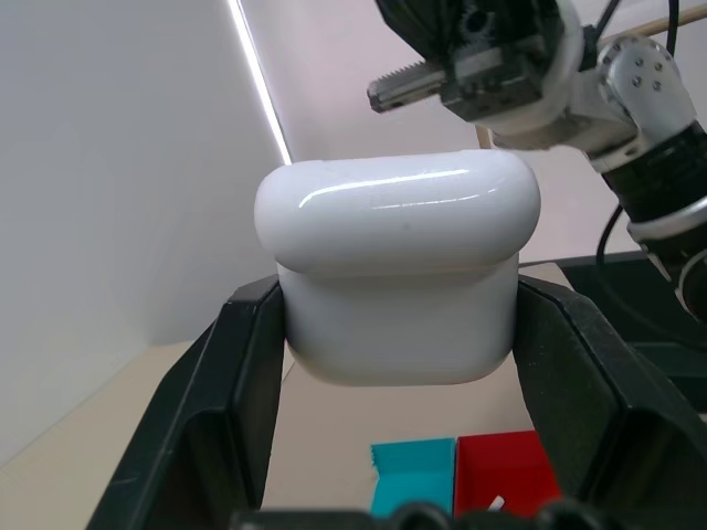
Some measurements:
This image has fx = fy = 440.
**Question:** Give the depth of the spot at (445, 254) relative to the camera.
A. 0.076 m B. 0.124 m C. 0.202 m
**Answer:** A

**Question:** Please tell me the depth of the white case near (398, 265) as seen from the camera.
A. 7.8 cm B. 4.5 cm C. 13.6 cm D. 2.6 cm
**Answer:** A

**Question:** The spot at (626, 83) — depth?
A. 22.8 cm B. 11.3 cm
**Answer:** A

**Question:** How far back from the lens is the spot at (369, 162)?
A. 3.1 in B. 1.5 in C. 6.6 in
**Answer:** A

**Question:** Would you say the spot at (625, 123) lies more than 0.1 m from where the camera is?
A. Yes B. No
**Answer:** A

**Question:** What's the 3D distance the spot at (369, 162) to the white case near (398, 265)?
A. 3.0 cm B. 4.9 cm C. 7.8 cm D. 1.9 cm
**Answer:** D

